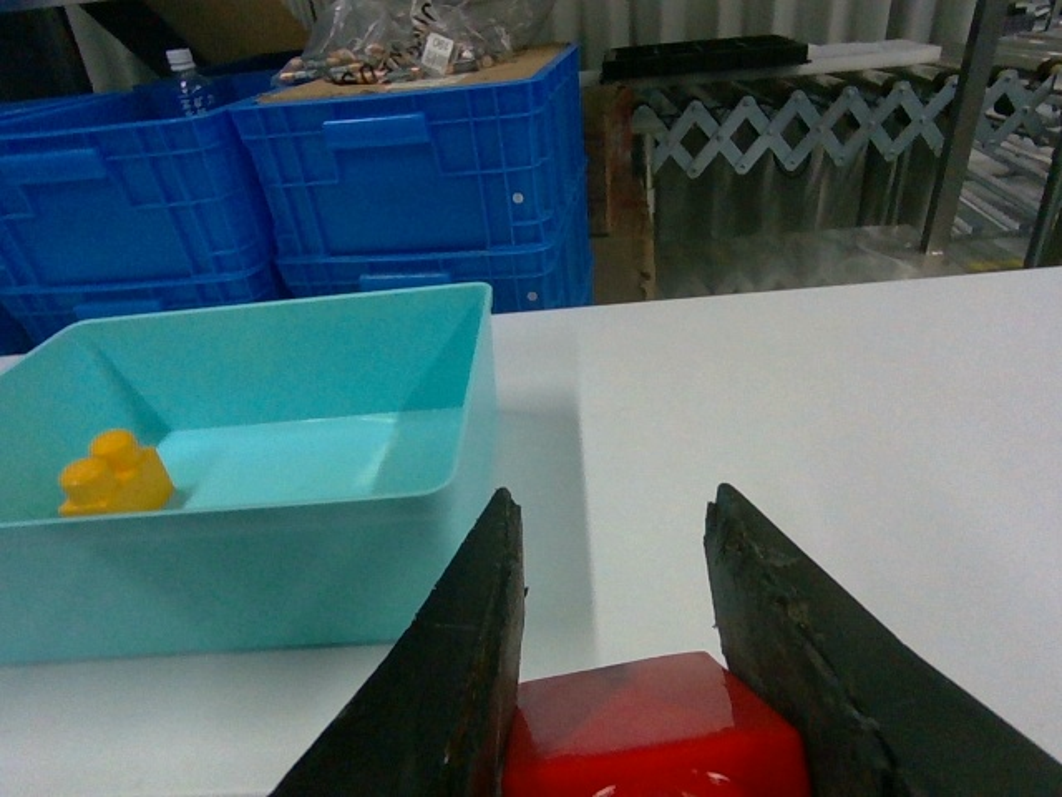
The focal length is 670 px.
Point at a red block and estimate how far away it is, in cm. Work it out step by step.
Location: (656, 733)
Edges: (513, 724), (789, 724)
Apparent size = 789 - 513 = 276 px
Real size ≈ 3.1 cm
Distance from the camera = focal length × real size / apparent size = 670 × 3.1 / 276 = 7.5 cm
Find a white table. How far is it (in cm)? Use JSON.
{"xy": [830, 400], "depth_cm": 49.5}
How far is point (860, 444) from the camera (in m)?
0.45
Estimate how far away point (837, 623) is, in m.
0.07
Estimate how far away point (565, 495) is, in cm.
42.7
